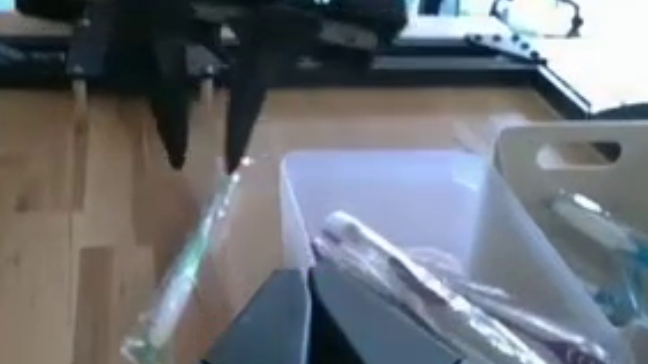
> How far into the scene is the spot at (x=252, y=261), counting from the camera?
450 millimeters.
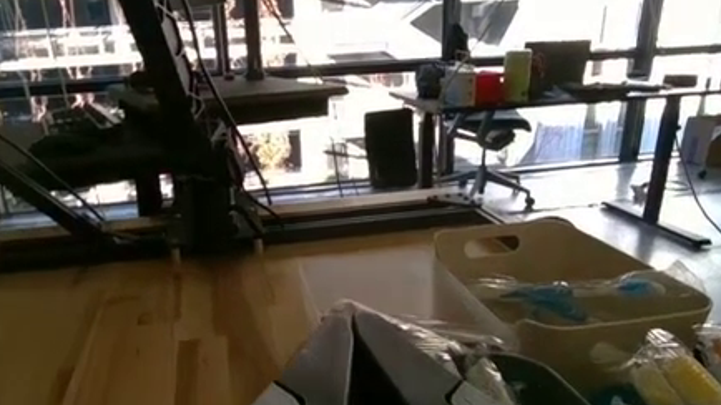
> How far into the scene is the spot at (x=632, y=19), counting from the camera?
3832 millimeters.
